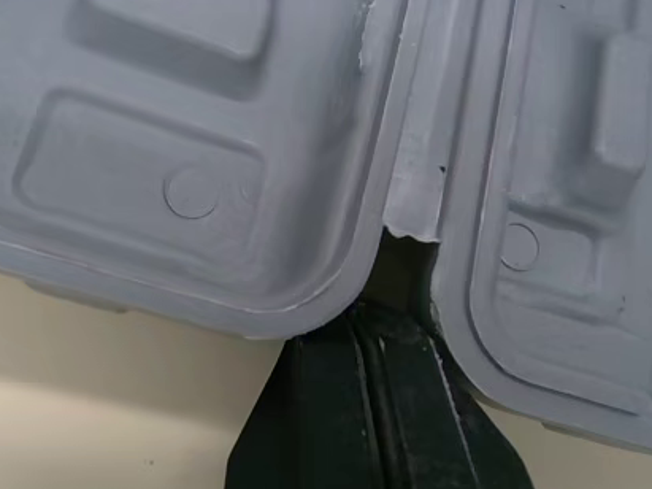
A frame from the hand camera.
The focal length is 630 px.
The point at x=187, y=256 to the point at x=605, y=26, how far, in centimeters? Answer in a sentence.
The point at x=605, y=26 lies at a distance from the point at x=187, y=256 of about 8.6 cm.

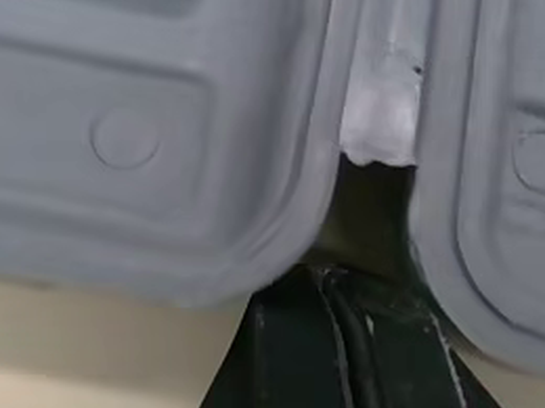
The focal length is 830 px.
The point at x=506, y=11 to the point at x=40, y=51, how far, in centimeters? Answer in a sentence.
The point at x=40, y=51 lies at a distance from the point at x=506, y=11 of about 5.1 cm.

